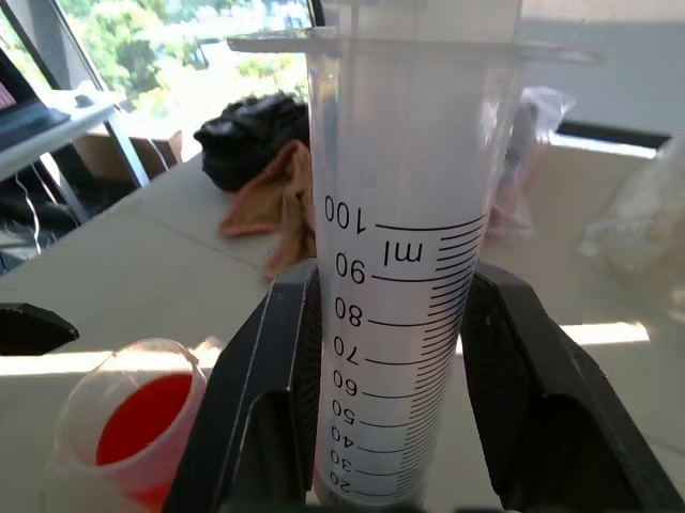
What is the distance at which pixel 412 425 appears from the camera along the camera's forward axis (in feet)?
0.303

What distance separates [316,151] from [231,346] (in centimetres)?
3.5

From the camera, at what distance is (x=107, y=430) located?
295mm

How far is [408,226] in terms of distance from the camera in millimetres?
67

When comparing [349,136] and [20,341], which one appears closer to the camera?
[349,136]

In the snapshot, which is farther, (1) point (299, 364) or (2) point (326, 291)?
(2) point (326, 291)

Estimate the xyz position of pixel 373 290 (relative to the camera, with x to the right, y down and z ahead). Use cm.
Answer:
(0.6, 0.6, 7.4)

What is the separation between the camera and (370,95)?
61mm

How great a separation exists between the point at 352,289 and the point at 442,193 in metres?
0.023

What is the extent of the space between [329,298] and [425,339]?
0.78 inches

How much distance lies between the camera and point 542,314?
0.223 ft

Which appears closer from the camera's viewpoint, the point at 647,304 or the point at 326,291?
the point at 326,291

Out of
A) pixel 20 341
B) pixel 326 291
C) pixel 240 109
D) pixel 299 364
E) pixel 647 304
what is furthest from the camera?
pixel 240 109

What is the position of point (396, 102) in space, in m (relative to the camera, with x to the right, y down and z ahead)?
(0.008, -0.022, 0.060)

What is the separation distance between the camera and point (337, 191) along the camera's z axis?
0.070 meters

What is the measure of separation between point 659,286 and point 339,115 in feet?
1.358

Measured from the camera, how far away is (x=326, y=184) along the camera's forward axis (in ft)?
0.234

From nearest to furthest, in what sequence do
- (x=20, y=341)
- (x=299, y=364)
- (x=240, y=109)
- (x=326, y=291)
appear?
(x=299, y=364), (x=326, y=291), (x=20, y=341), (x=240, y=109)

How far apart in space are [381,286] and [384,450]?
43mm

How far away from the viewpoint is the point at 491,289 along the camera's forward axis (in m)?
0.074

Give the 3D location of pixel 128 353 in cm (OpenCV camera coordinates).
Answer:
(-15.1, 7.0, 30.3)

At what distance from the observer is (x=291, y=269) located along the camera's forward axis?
85 millimetres
